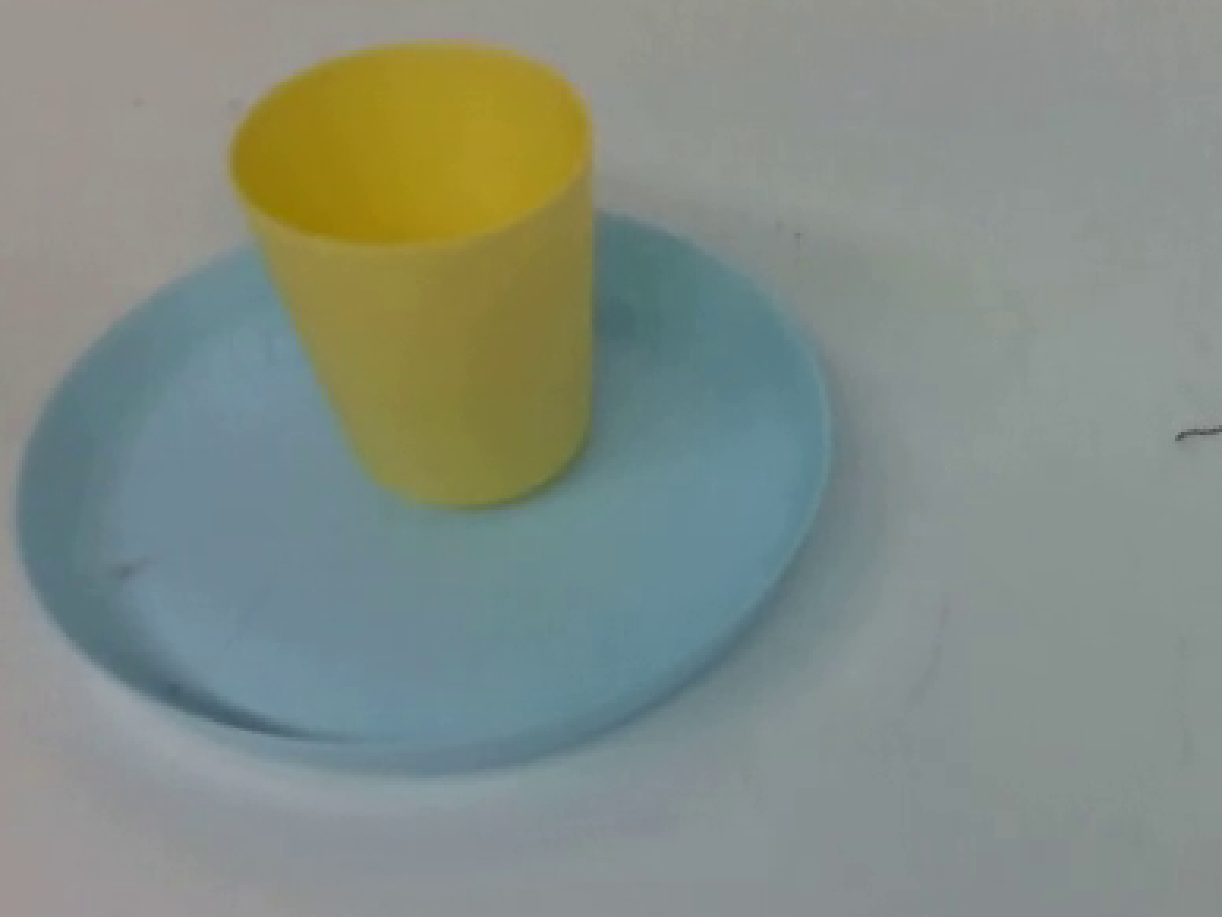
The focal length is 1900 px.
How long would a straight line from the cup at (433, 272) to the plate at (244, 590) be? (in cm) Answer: 9.9 centimeters
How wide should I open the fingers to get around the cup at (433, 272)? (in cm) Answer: 6.9 centimeters
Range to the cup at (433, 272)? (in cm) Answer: 38.7 centimeters
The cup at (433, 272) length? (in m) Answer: 0.101 meters
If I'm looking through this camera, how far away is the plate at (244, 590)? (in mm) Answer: 440 millimeters
